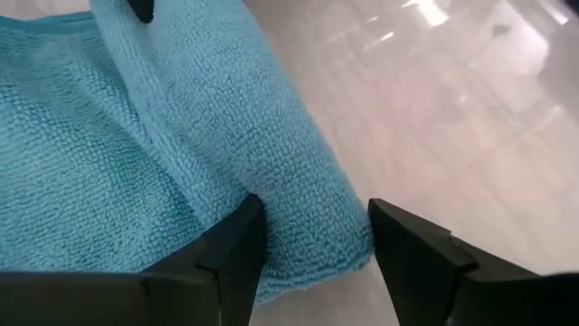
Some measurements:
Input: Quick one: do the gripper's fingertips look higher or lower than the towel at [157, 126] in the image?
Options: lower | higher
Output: lower
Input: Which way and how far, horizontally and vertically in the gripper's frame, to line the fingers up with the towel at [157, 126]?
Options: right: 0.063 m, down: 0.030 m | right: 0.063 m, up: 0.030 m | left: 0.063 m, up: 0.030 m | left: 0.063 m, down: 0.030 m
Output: left: 0.063 m, up: 0.030 m
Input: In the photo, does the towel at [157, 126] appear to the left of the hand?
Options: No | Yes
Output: Yes
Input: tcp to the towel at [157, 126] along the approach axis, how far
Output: 0.017 m.
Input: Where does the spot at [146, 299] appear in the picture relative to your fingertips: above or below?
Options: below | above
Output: below
